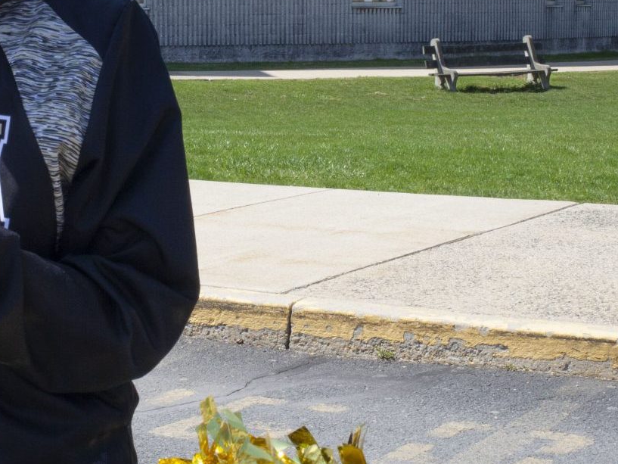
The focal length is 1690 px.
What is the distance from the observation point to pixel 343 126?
18.1 meters

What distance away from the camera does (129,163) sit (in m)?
2.50

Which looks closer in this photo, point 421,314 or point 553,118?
point 421,314

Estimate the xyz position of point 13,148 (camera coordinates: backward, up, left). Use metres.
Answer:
(-2.50, 0.12, 0.44)

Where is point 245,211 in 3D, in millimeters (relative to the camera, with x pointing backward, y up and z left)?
(-10107, 122, 381)

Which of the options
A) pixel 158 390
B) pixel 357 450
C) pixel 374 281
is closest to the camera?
pixel 357 450

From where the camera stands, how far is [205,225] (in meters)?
9.52

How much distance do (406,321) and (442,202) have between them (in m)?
3.68

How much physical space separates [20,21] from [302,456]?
84cm

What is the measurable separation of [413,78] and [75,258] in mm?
25318

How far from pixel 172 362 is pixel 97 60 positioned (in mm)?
4455

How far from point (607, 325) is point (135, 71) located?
14.8ft

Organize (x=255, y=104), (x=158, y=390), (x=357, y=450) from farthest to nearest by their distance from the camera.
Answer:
1. (x=255, y=104)
2. (x=158, y=390)
3. (x=357, y=450)

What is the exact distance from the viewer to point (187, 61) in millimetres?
31215

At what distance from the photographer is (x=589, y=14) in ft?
122

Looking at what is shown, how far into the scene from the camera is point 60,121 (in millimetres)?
2495

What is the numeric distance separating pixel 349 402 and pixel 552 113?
559 inches

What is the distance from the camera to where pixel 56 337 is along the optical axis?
237 centimetres

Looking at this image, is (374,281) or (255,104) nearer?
(374,281)

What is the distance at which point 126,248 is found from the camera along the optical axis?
2.48 meters

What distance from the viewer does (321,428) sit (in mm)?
5865

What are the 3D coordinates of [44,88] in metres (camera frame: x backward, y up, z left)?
(-2.52, 0.21, 0.40)

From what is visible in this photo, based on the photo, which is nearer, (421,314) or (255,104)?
(421,314)
